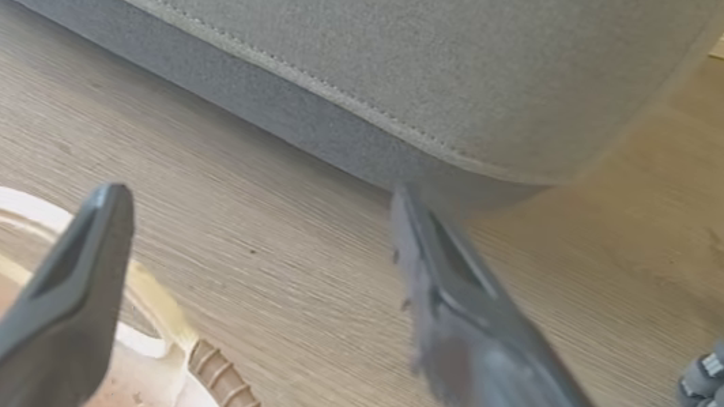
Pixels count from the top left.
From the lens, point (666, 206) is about 25.2 in away.
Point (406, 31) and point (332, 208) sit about 7.2 in from each other.
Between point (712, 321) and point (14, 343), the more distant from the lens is point (712, 321).
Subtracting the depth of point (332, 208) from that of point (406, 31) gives -6.0 in.
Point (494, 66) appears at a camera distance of 13.2 in.
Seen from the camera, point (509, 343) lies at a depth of 3.1 in.
